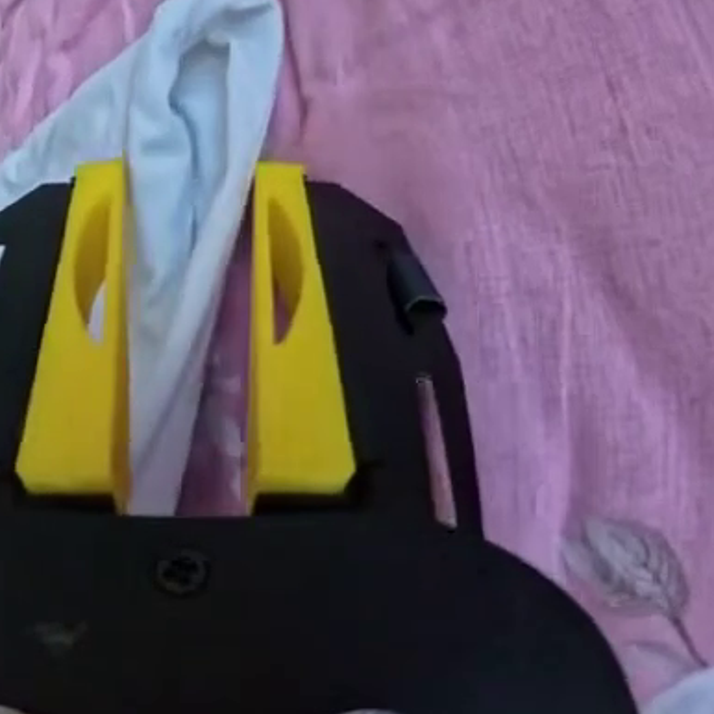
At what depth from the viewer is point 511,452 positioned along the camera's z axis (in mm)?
138

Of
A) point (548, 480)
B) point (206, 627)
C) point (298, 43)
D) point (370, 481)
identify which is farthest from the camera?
point (298, 43)

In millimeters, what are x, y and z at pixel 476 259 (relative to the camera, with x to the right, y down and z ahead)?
(31, -23, 136)

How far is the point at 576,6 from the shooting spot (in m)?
0.104

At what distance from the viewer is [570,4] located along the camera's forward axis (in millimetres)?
104

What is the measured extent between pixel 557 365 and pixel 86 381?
0.104 m

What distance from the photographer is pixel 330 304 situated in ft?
0.286

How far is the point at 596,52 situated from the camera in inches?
4.13

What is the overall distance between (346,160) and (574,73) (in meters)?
0.074

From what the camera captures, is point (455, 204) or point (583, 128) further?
point (455, 204)

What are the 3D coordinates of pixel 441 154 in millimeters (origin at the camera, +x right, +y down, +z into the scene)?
(25, -52, 136)

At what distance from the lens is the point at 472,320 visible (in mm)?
140

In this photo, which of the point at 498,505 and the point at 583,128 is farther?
the point at 498,505

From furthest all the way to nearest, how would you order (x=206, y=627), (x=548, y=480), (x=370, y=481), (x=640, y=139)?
(x=548, y=480)
(x=640, y=139)
(x=370, y=481)
(x=206, y=627)

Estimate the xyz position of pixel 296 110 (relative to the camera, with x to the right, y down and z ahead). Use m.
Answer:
(-0.018, -0.084, 0.166)

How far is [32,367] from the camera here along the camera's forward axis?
0.221ft

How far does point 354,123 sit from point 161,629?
0.474 ft

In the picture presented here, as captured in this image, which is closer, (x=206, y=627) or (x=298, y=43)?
(x=206, y=627)

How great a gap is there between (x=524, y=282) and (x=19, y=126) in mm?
420

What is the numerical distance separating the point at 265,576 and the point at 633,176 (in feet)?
0.351

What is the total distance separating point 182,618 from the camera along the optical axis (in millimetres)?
50

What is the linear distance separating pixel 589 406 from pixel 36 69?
0.447 m

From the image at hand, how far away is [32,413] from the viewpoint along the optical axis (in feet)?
0.209
